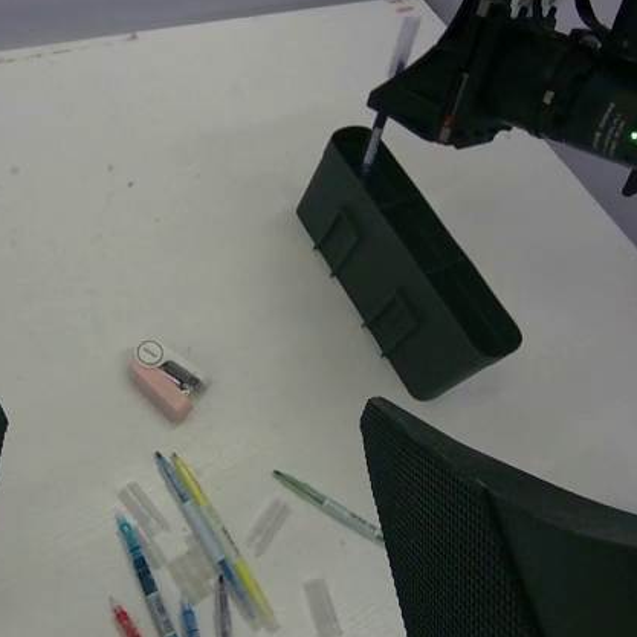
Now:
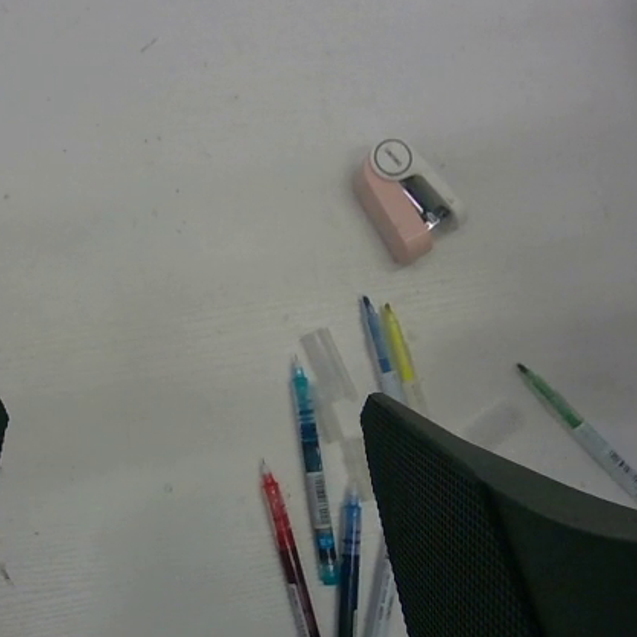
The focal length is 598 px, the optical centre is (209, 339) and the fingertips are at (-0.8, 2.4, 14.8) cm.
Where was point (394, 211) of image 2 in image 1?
[161, 388]
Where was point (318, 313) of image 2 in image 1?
[126, 473]
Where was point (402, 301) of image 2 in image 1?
[184, 448]
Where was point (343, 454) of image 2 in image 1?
[170, 573]
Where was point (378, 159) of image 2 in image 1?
[140, 356]
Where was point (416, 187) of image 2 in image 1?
[171, 368]
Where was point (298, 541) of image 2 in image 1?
out of view
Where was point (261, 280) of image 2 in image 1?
[79, 459]
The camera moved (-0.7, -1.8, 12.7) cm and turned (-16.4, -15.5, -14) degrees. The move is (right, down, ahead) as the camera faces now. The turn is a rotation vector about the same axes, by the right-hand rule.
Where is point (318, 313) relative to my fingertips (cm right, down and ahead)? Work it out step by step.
In image 1: (126, 473)
Lens distortion: small
Corrected for the turn = (126, 473) rotated by (16.4, 15.5, 14) degrees = (280, 296)
Parallax in x = 280 - 318 = -38 px
Pixels from centre = 280 - 209 = 71 px
Depth = (focal length * move right - pixels from centre * move ahead) / parallax = (598 * (-0.7) - 71 * 12.7) / (-38) = (-418.6 - 901.7) / (-38) = -1320.3 / (-38) = 34.7 cm
Right of the camera = (x - centre x) * depth / focal length = (318 - 209) * 34.7 / 598 = 6.3 cm
Down from the camera = (y - centre y) * depth / focal length = (313 - 339) * 34.7 / 598 = -1.5 cm
Offset = (right, down, depth) - fingertips = (6.3, -1.5, 34.7) - (-0.8, 2.4, 14.8) = (7.1, -3.9, 19.9) cm
Between the fingers? no
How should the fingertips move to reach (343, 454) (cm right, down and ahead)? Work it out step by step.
In image 1: (170, 573)
Lens distortion: small
Corrected for the turn = (170, 573) rotated by (16.4, 15.5, 14) degrees = (298, 397)
Parallax in y = 397 - 454 = -57 px
Pixels from centre = 397 - 339 = 58 px
Depth = (focal length * move down - pixels from centre * move ahead) / parallax = (598 * (-1.8) - 58 * 12.7) / (-57) = (-1076.4 - 736.6) / (-57) = -1813 / (-57) = 31.8 cm
Right of the camera = (x - centre x) * depth / focal length = (343 - 209) * 31.8 / 598 = 7.1 cm
Down from the camera = (y - centre y) * depth / focal length = (454 - 339) * 31.8 / 598 = 6.1 cm
Offset = (right, down, depth) - fingertips = (7.1, 6.1, 31.8) - (-0.8, 2.4, 14.8) = (7.9, 3.7, 17.0) cm
Between the fingers? no
